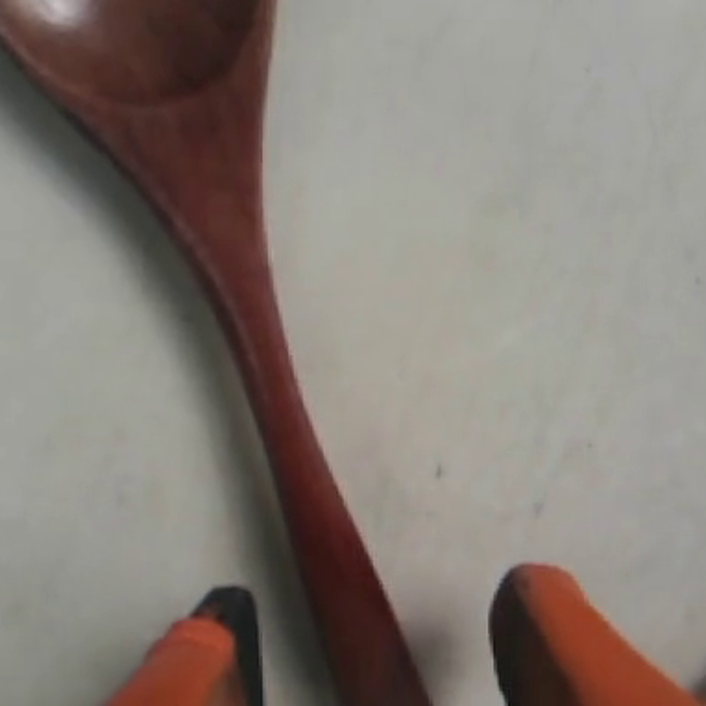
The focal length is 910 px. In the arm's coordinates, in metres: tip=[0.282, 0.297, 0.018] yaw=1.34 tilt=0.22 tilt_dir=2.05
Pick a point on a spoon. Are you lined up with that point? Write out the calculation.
Spoon: pixel (163, 78)
Spot straight below the gripper: (365, 605)
Offset right in the image: about -0.028 m
Offset up in the image: about 0.074 m
Image right, in the arm's axes = (cos(yaw), sin(yaw)) = (cos(1.34), sin(1.34)) = (0.229, 0.973)
Image up, in the arm's axes = (-sin(yaw), cos(yaw)) = (-0.973, 0.229)
Move = offset right * image right + offset up * image up = -0.028 * (0.229, 0.973) + 0.074 * (-0.973, 0.229) = (-0.078, -0.010) m
Goal = tip + move = (0.282, 0.297) + (-0.078, -0.010) = (0.204, 0.287) m
Length of the move = sqrt((-0.078)^2 + (-0.010)^2) = 0.079 m
Lined up (within 0.02 m)? 0.079 >= 0.02, so no
